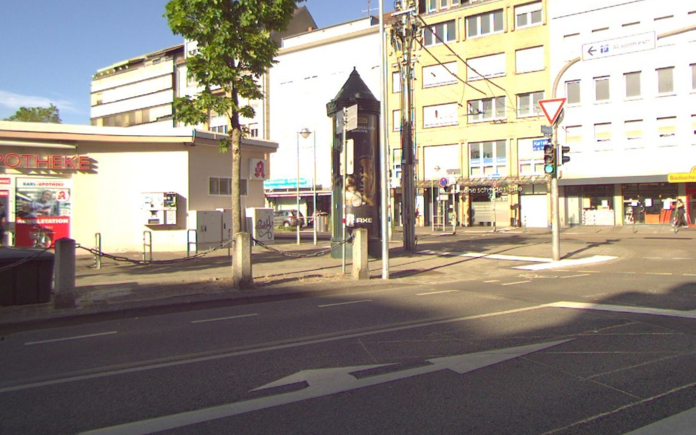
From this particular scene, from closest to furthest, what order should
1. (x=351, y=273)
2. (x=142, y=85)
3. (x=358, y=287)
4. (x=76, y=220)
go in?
(x=358, y=287), (x=351, y=273), (x=76, y=220), (x=142, y=85)

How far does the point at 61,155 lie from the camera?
16.7 metres

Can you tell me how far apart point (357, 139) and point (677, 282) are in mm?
8343

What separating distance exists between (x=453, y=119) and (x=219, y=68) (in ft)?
110

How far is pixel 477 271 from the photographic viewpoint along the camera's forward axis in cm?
1276

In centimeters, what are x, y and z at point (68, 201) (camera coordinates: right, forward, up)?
(-908, 1695, 51)

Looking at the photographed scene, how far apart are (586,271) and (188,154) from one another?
1287 centimetres

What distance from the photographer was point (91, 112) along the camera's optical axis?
67.9m

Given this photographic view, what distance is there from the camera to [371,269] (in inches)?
487

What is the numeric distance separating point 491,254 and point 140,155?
11781 mm

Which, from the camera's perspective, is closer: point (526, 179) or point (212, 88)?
point (212, 88)

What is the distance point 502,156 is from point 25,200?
104ft

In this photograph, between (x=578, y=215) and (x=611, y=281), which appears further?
(x=578, y=215)

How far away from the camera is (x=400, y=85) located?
699 inches

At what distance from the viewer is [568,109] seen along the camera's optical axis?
3635cm

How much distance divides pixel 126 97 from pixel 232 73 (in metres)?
60.1

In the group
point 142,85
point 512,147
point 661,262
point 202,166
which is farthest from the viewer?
point 142,85

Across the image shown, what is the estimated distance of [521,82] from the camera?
125 ft

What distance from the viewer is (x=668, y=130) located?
33.5 m

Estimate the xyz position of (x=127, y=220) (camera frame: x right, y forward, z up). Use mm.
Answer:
(-7367, 17507, -99)

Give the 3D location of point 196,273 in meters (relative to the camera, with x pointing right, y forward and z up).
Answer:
(-3.38, 11.74, -1.20)

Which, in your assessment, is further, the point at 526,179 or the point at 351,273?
the point at 526,179

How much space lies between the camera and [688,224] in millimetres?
31435
